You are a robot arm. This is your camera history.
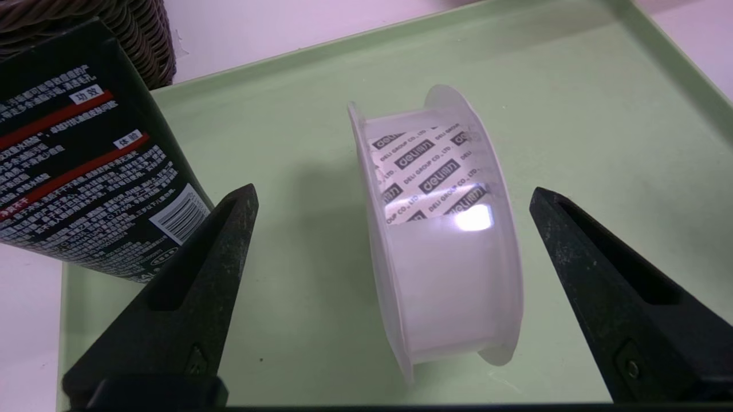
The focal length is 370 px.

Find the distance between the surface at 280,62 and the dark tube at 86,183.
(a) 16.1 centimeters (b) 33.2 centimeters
(a) 16.1 centimeters
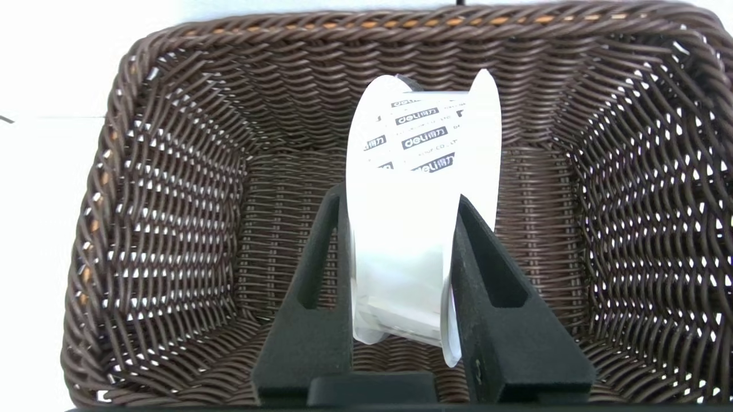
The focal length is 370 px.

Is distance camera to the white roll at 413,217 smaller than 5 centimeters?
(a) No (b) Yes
(a) No
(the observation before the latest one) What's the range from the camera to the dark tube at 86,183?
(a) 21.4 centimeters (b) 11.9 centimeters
(b) 11.9 centimeters
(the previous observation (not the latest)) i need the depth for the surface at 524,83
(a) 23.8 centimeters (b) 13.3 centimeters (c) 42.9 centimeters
(a) 23.8 centimeters
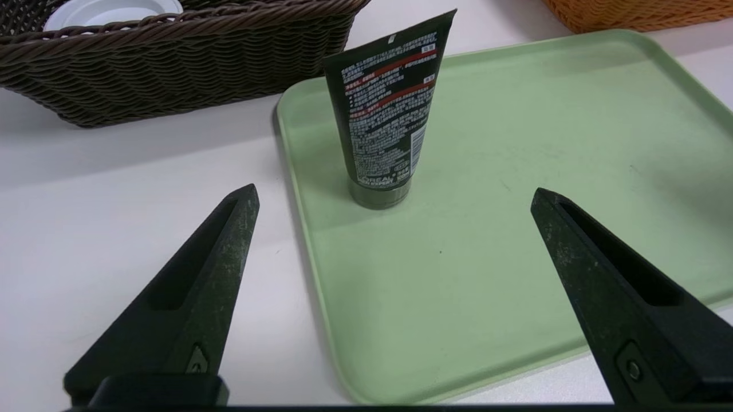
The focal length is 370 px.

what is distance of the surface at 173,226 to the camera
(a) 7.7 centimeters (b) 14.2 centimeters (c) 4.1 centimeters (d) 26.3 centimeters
(d) 26.3 centimeters
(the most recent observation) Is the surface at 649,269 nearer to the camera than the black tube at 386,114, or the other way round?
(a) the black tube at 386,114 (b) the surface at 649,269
(b) the surface at 649,269
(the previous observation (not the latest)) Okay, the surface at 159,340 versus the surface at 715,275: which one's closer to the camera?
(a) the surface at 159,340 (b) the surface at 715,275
(b) the surface at 715,275
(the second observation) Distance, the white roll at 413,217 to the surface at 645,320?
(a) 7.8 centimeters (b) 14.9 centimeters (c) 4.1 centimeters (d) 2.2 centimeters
(b) 14.9 centimeters
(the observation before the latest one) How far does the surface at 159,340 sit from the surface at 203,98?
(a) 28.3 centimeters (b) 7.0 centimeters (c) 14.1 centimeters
(c) 14.1 centimeters
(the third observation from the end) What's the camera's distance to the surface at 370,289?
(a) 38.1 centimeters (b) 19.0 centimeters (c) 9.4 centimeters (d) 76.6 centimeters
(b) 19.0 centimeters
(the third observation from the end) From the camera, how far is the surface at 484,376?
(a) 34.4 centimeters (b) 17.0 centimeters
(b) 17.0 centimeters
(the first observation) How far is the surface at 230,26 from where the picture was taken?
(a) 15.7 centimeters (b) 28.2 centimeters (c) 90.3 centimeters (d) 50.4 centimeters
(b) 28.2 centimeters
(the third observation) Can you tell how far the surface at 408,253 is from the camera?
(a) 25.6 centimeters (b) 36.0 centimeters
(a) 25.6 centimeters
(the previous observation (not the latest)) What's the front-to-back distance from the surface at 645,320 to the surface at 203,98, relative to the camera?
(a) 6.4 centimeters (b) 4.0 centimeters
(b) 4.0 centimeters
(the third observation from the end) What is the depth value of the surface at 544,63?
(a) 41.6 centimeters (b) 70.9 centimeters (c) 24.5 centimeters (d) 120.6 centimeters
(c) 24.5 centimeters
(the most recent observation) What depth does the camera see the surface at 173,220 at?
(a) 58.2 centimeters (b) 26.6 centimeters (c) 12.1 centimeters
(b) 26.6 centimeters
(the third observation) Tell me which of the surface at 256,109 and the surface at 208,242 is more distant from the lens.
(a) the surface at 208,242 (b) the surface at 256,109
(b) the surface at 256,109
